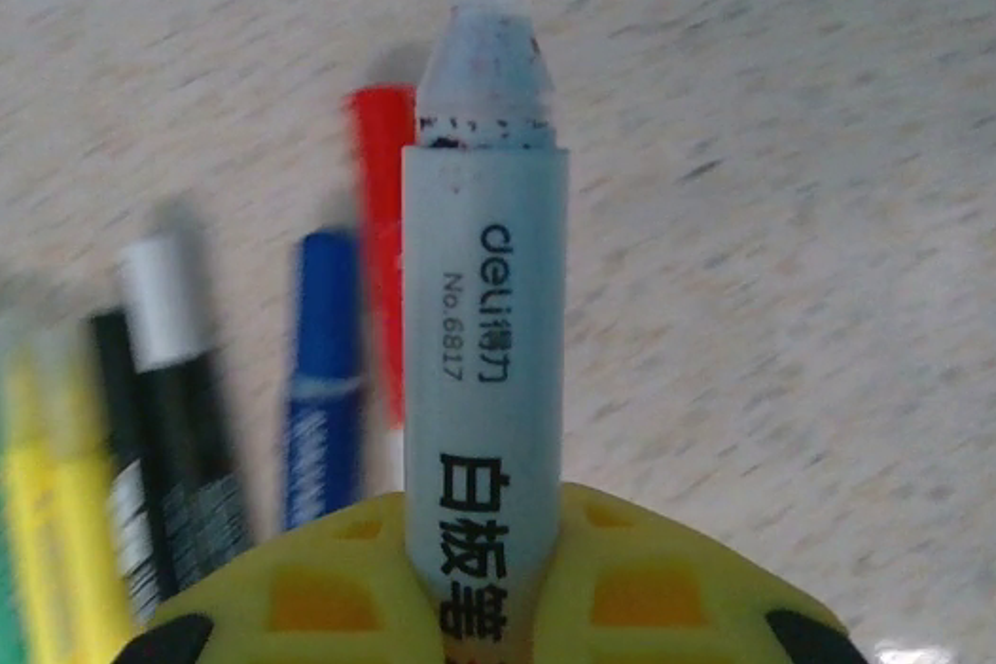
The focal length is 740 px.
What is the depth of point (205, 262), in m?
0.191
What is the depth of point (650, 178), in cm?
16.3
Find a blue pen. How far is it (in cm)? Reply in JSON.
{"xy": [324, 432], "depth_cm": 16.6}
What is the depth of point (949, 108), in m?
0.147
